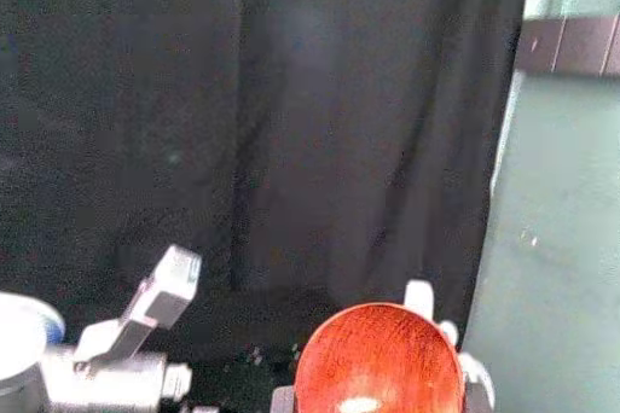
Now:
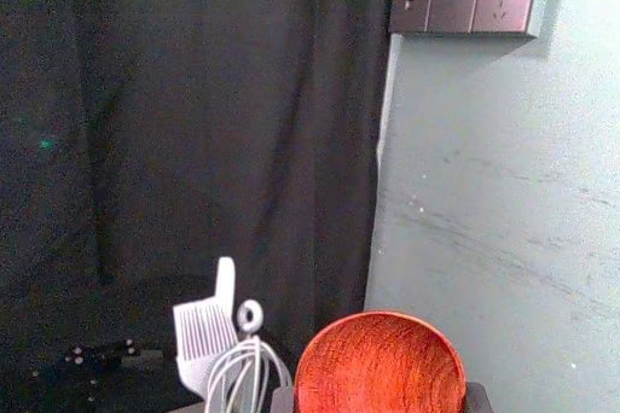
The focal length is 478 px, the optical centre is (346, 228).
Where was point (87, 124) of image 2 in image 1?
[237, 146]
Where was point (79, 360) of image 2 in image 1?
[257, 361]
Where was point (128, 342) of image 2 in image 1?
[293, 348]
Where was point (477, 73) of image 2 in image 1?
[606, 112]
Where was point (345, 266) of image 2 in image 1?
[450, 291]
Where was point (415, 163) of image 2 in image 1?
[530, 196]
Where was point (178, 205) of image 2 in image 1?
[303, 223]
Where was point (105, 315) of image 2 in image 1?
[237, 319]
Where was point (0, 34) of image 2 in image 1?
[181, 67]
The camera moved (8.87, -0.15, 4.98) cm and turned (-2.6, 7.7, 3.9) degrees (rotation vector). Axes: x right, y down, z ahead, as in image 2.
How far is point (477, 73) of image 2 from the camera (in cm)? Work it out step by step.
Same point in image 1: (606, 112)
Lens distortion: small
With the camera's turn undone = (606, 112) rotated by (2.6, -7.7, -3.9) degrees = (522, 82)
Disparity in x = 522 − 477 = 45 px
Pixels from centre = 522 − 346 = 176 px
Depth = (focal length × move right − pixels from centre × move ahead) ÷ disparity = (478 × 8.87 − 176 × 4.98) ÷ 45 = (4239.86 − 876.48) ÷ 45 = 3363.38 ÷ 45 = 74.7 cm
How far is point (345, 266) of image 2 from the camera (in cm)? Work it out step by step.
Same point in image 1: (450, 291)
Lens distortion: small
With the camera's turn undone = (450, 291) rotated by (2.6, -7.7, -3.9) degrees = (387, 263)
Disparity in x = 387 − 345 = 42 px
Pixels from centre = 387 − 346 = 41 px
Depth = (focal length × move right − pixels from centre × move ahead) ÷ disparity = (478 × 8.87 − 41 × 4.98) ÷ 42 = (4239.86 − 204.18) ÷ 42 = 4035.68 ÷ 42 = 96.1 cm
